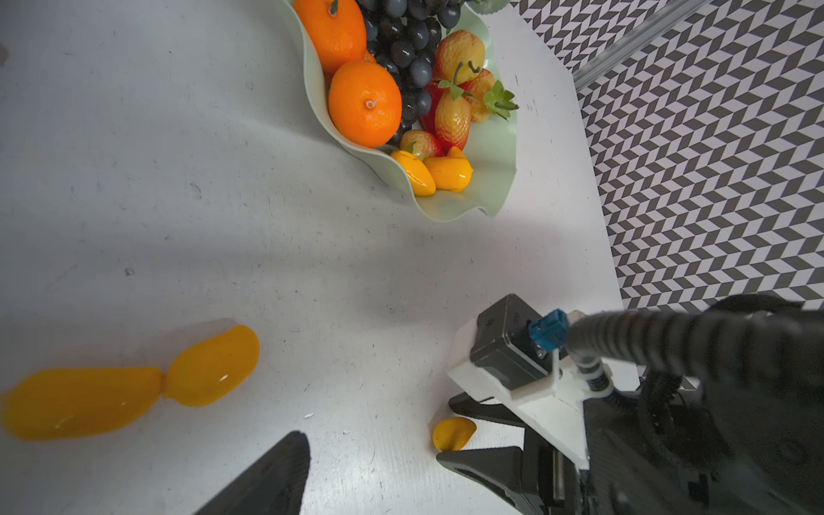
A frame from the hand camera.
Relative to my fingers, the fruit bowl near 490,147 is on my right.
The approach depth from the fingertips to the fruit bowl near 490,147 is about ten inches.
